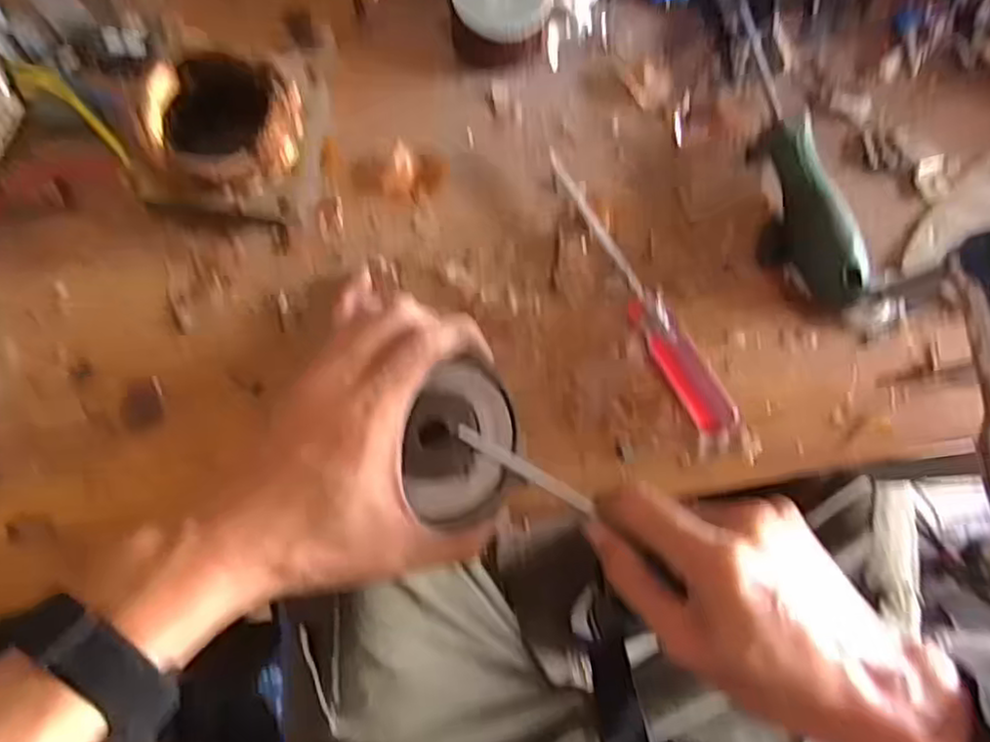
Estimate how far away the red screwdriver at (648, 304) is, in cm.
36.1
